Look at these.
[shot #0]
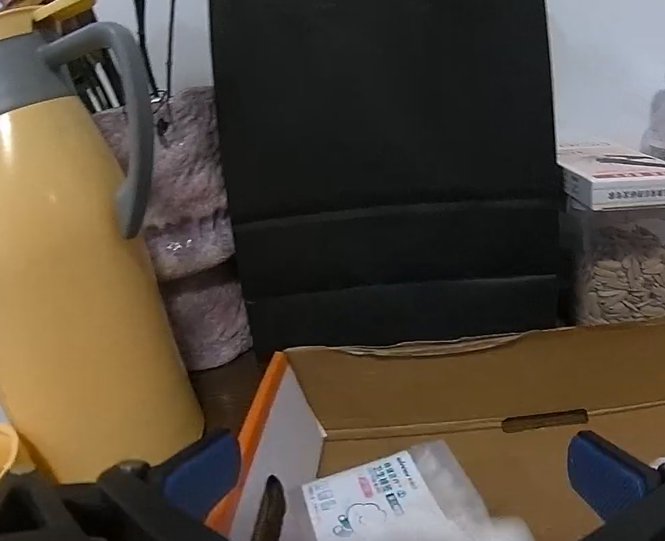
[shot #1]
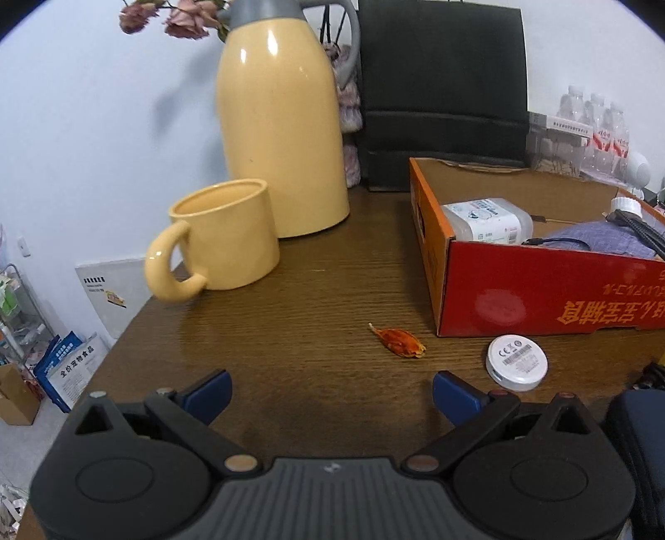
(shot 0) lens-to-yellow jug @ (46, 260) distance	242 millimeters
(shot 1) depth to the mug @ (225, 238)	234 millimeters
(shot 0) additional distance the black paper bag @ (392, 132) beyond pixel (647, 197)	65 millimeters
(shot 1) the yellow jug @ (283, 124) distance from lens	263 millimeters
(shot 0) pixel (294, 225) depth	382 millimeters
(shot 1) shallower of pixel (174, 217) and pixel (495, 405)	pixel (495, 405)
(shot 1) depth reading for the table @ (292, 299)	243 millimeters
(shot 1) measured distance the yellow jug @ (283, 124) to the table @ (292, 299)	171 millimeters
